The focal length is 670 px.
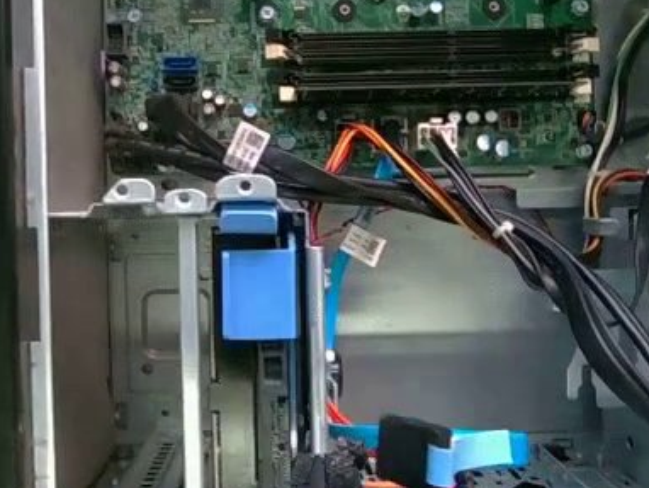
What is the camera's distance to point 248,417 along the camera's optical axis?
0.669ft

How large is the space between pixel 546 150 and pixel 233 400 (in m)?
0.221

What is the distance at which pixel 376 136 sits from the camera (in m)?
0.300

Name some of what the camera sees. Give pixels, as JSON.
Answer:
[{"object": "blue data cable", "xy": [454, 449]}]

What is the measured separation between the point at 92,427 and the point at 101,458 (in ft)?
0.056

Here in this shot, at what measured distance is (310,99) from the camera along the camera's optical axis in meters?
0.328

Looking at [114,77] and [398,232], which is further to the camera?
[398,232]

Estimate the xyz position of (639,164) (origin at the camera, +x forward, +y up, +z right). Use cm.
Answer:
(35.6, 4.2, 16.3)

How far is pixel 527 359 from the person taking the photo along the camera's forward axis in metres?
0.367

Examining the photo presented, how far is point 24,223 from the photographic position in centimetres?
18.0

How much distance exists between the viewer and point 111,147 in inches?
11.87

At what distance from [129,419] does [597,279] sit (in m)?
0.237

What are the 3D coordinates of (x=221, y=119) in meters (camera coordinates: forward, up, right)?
(0.333, 0.062, -0.052)

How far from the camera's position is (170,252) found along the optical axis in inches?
13.75

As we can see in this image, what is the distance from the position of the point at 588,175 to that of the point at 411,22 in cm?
12.1

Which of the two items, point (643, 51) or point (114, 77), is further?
point (643, 51)

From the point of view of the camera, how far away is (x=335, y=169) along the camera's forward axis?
295mm

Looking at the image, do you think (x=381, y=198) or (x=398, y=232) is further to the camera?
(x=398, y=232)
